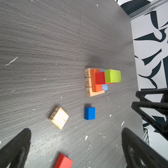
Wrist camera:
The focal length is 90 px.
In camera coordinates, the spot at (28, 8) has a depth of 16.5 centimetres.
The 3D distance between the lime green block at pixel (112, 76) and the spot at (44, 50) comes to 16.5 centimetres.
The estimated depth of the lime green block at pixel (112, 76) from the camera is 23.3 centimetres.
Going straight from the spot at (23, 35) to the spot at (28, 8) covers 5.3 centimetres.
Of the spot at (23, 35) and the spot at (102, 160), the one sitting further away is the spot at (102, 160).
